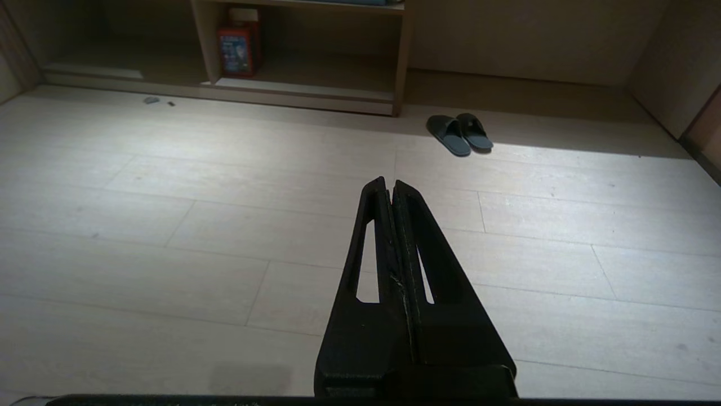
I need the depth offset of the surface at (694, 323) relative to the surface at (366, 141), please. Just about -0.52 m.
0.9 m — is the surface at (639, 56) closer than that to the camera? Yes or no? No.
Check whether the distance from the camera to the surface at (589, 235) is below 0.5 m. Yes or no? No.
